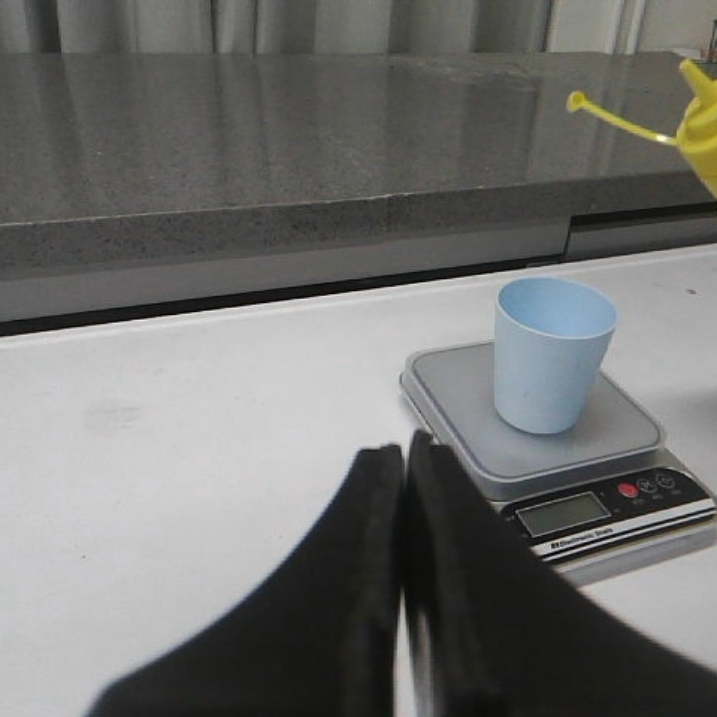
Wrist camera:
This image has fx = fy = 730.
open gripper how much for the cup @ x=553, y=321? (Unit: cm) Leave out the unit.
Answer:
6
